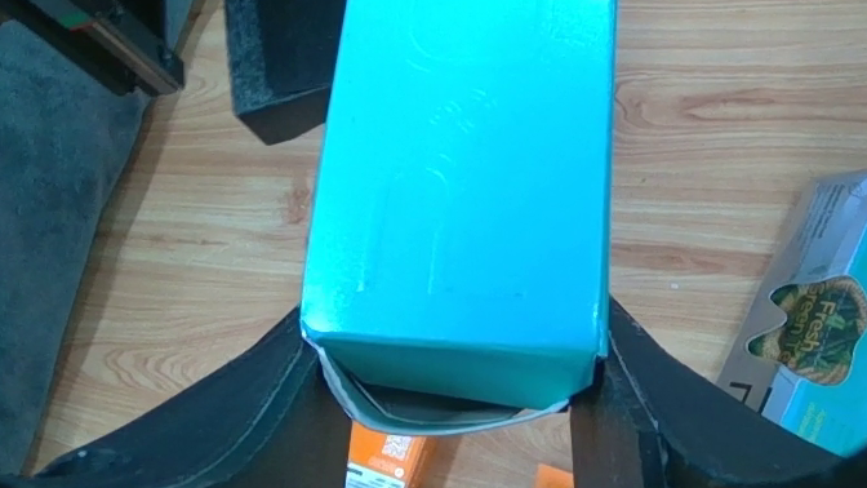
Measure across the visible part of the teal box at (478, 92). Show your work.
True size ~ 3.9 cm
Edge pixels: (333, 88), (611, 97)
Size in the image = sqrt((611 - 333)**2 + (97 - 88)**2) = 278 px
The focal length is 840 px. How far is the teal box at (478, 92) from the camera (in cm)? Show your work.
Distance from the camera = focal length * true size / size in the image = 840 * 3.9 / 278 = 11.8 cm
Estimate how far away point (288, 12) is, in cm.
21.3
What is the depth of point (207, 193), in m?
0.550
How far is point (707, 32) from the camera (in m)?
0.489
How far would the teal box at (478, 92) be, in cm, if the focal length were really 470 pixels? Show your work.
Distance from the camera = focal length * true size / size in the image = 470 * 3.9 / 278 = 6.6 cm
